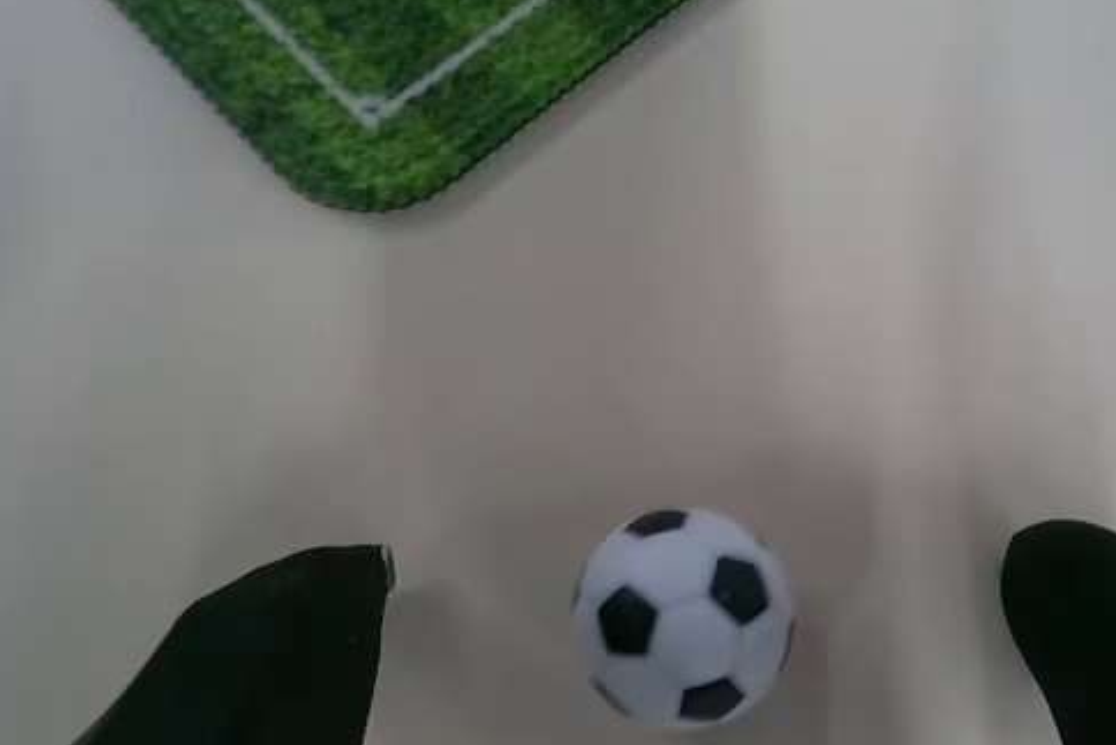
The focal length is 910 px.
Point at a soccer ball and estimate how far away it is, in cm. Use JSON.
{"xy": [683, 607], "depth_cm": 8.9}
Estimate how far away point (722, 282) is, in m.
0.117
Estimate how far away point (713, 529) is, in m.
0.095
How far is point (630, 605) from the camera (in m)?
0.090
